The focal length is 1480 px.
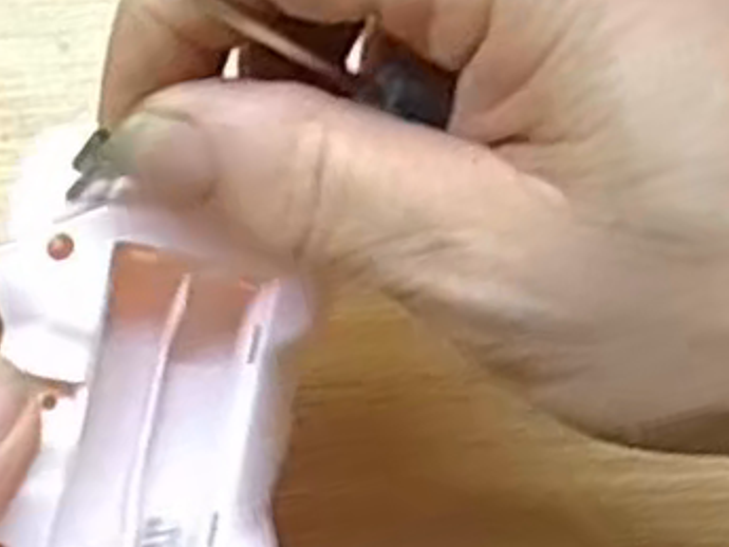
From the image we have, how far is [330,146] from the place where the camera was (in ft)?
0.645

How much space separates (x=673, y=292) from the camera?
18.3cm

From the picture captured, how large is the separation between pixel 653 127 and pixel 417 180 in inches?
1.21

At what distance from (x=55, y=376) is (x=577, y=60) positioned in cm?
9.1

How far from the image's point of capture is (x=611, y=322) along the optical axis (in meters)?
0.187

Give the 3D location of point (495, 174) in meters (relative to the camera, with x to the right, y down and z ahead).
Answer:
(0.016, -0.012, 0.190)

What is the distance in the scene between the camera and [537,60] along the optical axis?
0.598 feet

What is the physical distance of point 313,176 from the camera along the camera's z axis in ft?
0.647

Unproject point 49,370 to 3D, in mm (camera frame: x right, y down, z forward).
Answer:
(-47, 15, 218)

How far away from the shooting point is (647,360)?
18.8 centimetres

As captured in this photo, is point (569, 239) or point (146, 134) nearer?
point (569, 239)

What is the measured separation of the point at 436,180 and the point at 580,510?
4.77 inches

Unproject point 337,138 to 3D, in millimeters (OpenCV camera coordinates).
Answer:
(-4, -18, 197)

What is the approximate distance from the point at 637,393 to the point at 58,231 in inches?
3.38

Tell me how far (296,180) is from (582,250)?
0.129 feet

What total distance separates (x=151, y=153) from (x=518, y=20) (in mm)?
56

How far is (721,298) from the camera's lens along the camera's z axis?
0.601ft

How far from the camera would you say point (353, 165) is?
0.195m

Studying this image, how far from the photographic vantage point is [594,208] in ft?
0.599

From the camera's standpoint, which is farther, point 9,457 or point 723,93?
point 9,457

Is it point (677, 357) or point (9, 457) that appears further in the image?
point (9, 457)
